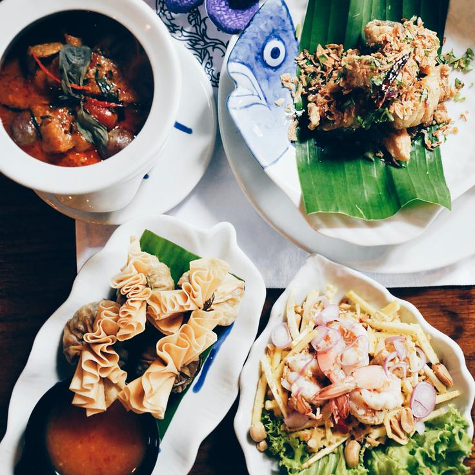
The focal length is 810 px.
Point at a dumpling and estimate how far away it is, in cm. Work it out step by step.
Location: (99, 363)
Opposite edges: (90, 415), (108, 300)
Size in the image = √((108 - 90)² + (415 - 300)²) = 116 px
True size ≈ 6.8 cm
Distance from the camera = focal length · true size / size in the image = 810 · 6.8 / 116 = 47.5 cm
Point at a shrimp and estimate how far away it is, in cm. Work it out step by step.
Location: (344, 363)
Opposite edges: (336, 424), (350, 321)
Size in the image = √((350 - 336)² + (424 - 321)²) = 104 px
True size ≈ 6.4 cm
Distance from the camera = focal length · true size / size in the image = 810 · 6.4 / 104 = 49.8 cm
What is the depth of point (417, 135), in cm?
50.1
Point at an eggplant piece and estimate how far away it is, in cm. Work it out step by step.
Location: (23, 129)
Opposite edges: (20, 112), (26, 144)
Size in the image = √((26 - 20)² + (144 - 112)²) = 33 px
True size ≈ 1.7 cm
Distance from the camera = focal length · true size / size in the image = 810 · 1.7 / 33 = 41.7 cm
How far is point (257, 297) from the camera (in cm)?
49.6
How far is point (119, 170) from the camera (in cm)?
41.9
